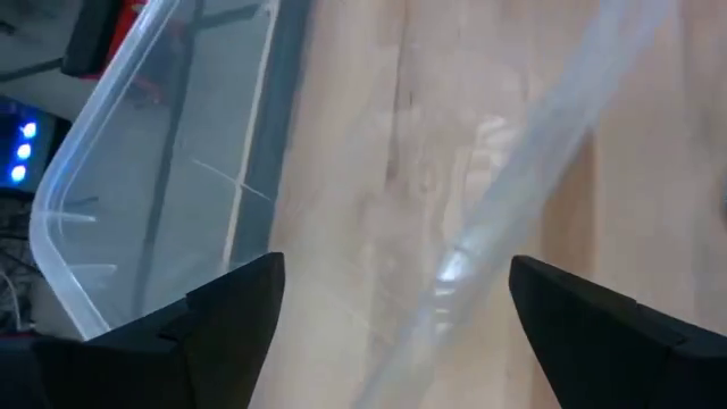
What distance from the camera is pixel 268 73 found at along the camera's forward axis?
0.33 metres

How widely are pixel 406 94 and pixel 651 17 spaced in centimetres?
15.6

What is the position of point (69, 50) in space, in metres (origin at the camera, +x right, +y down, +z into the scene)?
(-1.251, -0.663, 1.531)

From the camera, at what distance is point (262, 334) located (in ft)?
0.29

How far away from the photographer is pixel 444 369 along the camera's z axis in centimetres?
22.4

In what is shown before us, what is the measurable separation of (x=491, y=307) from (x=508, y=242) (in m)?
0.04

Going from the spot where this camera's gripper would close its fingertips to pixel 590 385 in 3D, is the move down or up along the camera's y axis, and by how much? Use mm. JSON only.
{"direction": "down", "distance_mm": 18}

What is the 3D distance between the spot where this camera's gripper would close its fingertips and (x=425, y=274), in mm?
137

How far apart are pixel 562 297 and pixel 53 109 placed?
2.96 metres

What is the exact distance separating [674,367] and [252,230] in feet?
0.93

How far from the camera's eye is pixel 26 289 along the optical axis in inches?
77.59

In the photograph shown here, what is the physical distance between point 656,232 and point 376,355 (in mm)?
178

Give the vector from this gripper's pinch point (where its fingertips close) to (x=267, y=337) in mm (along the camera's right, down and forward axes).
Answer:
(-35, 14, -17)

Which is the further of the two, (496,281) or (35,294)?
(35,294)

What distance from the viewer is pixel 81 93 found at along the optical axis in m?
2.13

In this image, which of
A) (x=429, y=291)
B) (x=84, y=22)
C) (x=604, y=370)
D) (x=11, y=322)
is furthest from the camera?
(x=11, y=322)

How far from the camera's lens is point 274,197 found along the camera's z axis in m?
0.30

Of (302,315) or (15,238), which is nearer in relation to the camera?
(302,315)

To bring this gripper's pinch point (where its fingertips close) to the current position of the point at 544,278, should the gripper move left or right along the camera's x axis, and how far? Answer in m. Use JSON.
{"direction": "right", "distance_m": 0.033}

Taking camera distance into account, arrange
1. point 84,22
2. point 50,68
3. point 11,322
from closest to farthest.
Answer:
point 84,22, point 11,322, point 50,68

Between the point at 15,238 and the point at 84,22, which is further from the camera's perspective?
the point at 15,238

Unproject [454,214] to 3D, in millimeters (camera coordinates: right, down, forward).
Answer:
(58, 4, 243)

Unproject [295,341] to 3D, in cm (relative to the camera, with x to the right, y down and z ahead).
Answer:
(-5.2, 9.8, 26.9)

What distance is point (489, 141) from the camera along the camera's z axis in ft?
0.80

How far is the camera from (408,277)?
246 mm

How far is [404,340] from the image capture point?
0.780ft

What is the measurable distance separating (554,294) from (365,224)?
18.8 centimetres
